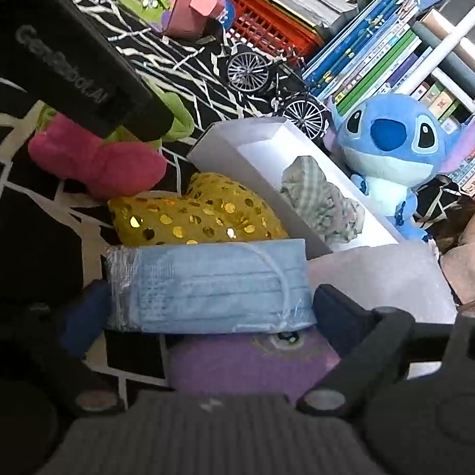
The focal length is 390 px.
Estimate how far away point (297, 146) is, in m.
0.49
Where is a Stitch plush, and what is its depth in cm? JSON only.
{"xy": [390, 139], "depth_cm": 44.9}
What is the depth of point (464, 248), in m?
0.45
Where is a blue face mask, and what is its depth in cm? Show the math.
Location: (215, 286)
Endpoints: (208, 244), (212, 333)
Size in pixels = √((212 - 208)² + (333 - 244)²) = 89 px
Actual size ≈ 3.6 cm
Depth = focal length · actual size / size in pixels = 390 · 3.6 / 89 = 15.8 cm
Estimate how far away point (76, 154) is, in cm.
18.2
